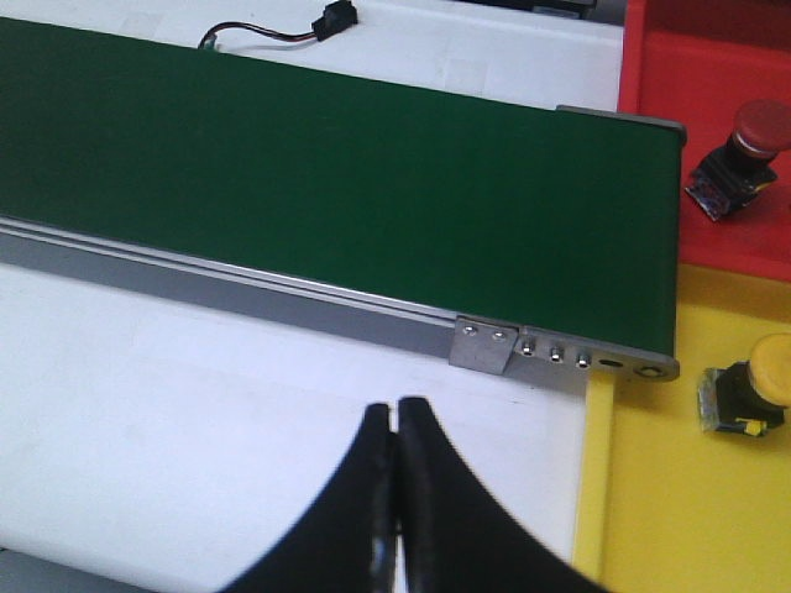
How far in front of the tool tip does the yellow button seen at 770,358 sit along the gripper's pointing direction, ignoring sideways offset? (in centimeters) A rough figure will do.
16
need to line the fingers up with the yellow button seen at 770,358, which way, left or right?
right
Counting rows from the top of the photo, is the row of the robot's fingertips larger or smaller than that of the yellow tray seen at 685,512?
smaller
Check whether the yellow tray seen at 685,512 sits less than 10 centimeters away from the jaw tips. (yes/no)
no
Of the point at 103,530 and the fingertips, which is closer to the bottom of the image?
the point at 103,530
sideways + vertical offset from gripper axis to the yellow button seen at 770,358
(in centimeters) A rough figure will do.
18 to the right, then 7 down
